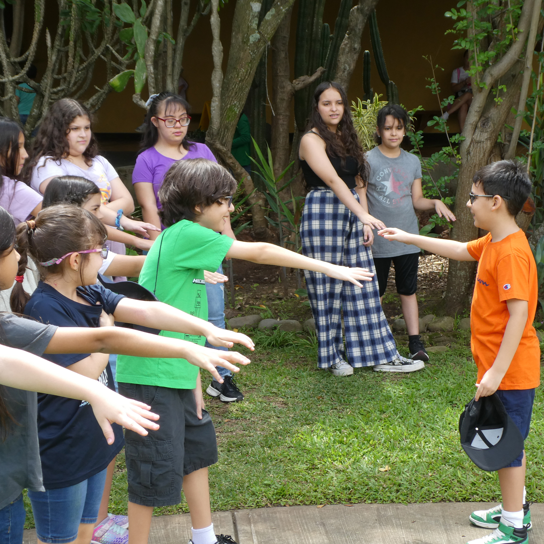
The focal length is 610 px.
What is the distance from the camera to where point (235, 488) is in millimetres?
2732

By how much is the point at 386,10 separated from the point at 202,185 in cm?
794

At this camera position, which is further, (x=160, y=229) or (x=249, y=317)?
(x=249, y=317)

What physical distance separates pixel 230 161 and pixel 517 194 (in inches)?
141

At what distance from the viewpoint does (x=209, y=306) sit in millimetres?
3391

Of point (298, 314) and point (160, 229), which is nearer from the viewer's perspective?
point (160, 229)

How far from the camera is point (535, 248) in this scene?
4312 millimetres

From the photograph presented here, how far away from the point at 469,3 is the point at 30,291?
3.55 m

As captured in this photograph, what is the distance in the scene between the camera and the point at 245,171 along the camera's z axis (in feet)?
19.0

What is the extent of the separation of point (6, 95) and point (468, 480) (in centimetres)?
438

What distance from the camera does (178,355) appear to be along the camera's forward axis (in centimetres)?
145

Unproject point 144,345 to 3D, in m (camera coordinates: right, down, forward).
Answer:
(-0.30, 0.18, 1.46)

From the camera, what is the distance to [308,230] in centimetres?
391

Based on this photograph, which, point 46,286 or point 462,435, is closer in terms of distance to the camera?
point 46,286

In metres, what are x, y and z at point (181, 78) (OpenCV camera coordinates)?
(-1.06, -2.28, 7.25)

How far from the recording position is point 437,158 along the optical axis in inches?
180

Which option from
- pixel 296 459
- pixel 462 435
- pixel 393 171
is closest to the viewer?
pixel 462 435

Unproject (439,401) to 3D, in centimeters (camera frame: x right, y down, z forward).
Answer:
(95, 73, 347)

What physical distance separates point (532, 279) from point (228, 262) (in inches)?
128

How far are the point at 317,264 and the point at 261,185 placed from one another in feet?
15.4

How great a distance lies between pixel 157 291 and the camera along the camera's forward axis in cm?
215

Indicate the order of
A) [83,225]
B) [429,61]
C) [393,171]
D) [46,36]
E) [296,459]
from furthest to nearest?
[429,61]
[46,36]
[393,171]
[296,459]
[83,225]

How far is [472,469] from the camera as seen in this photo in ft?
9.25
